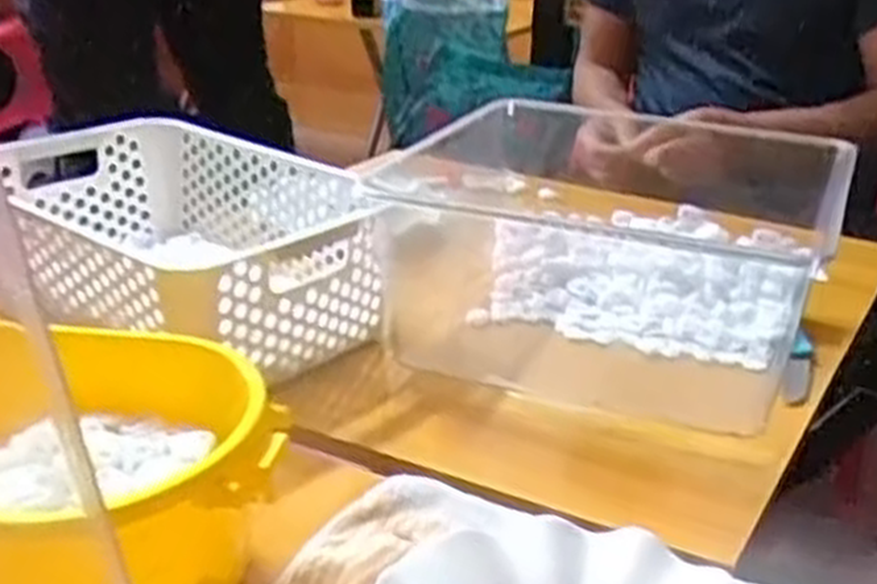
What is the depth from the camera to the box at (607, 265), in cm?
80.4
